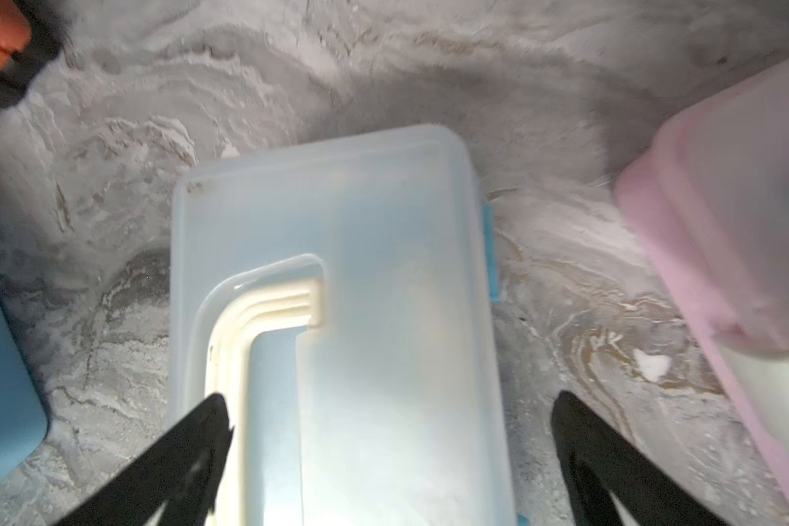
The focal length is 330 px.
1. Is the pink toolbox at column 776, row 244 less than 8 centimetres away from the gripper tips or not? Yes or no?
No.
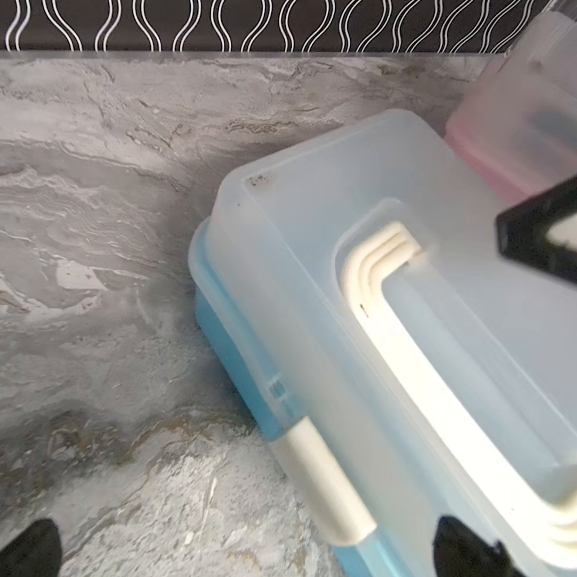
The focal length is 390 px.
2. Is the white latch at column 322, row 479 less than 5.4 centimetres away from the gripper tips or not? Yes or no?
No.
